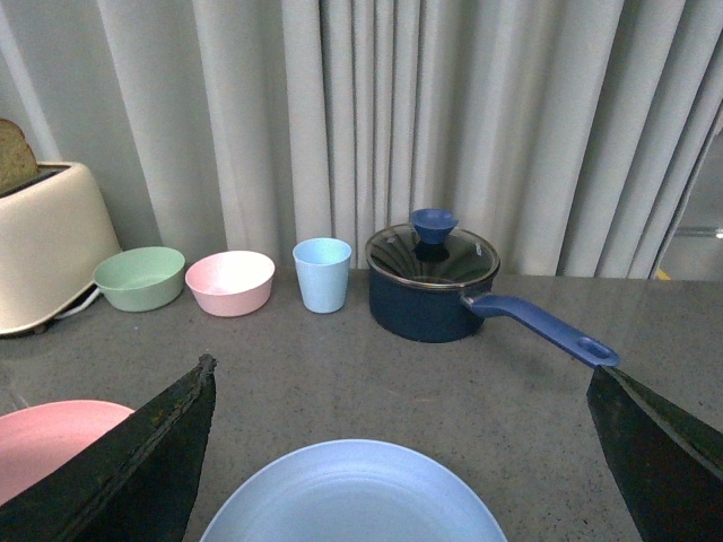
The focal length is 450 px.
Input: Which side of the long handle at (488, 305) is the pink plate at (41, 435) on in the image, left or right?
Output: left
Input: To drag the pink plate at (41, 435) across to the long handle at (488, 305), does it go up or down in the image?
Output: up
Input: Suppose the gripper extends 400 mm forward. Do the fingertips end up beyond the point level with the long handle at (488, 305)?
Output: yes
